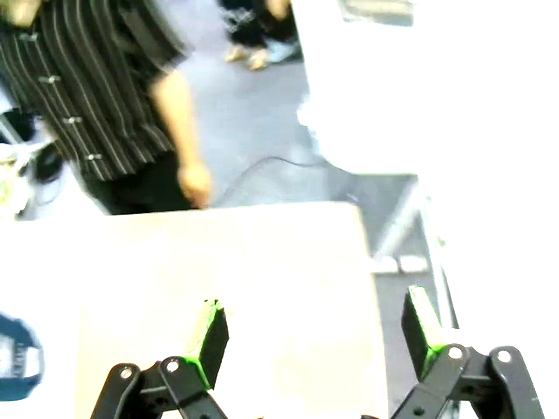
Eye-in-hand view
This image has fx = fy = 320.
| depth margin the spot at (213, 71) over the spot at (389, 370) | 0.927 m |
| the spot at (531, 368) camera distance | 0.631 m |
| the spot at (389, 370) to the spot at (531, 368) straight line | 0.603 m |
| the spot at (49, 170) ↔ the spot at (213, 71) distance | 1.381 m |
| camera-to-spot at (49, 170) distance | 1.787 m |
